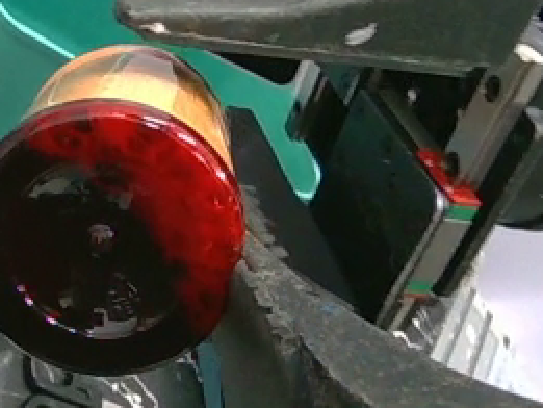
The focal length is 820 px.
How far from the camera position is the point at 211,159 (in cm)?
12.2

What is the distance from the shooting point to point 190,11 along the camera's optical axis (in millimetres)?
143

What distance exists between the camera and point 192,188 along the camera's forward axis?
0.123 m

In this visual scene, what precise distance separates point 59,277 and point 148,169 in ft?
0.075

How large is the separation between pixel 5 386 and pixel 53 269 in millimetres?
290

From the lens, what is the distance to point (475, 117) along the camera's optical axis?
19.5 centimetres

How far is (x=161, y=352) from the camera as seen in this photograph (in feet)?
0.430

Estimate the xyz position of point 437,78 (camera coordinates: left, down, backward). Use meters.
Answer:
(-0.042, -0.032, -0.219)

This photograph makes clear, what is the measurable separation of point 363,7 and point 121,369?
7.9 centimetres

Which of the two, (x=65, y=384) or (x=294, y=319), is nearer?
(x=294, y=319)

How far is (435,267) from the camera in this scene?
203 millimetres

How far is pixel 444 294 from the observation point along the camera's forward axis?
0.692 ft

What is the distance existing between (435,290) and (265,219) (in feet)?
0.147

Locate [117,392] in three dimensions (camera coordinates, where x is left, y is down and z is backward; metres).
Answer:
(0.083, 0.102, -0.443)

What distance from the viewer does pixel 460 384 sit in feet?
0.275

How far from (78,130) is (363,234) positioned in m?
0.112

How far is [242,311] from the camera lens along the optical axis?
0.120 m

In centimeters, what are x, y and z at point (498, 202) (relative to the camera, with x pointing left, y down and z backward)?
(-5.0, -0.1, -19.7)

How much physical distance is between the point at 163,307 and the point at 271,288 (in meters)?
0.024
